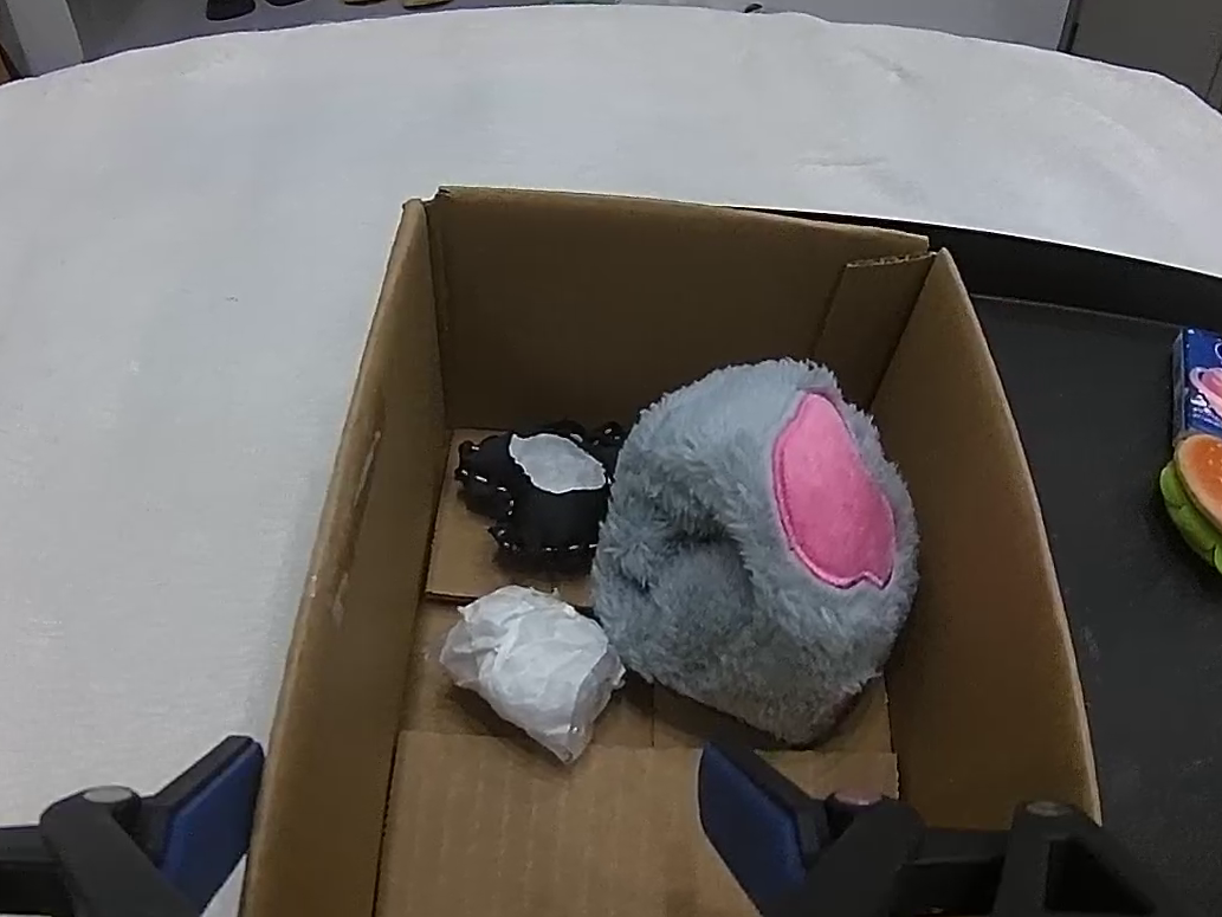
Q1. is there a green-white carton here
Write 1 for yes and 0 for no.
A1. 0

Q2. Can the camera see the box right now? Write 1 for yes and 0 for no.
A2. 1

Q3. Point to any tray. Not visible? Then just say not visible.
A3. <1087, 323>

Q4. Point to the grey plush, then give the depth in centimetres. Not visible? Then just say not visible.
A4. <756, 572>, 17.0cm

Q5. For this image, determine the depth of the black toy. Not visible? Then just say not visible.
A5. 23.2cm

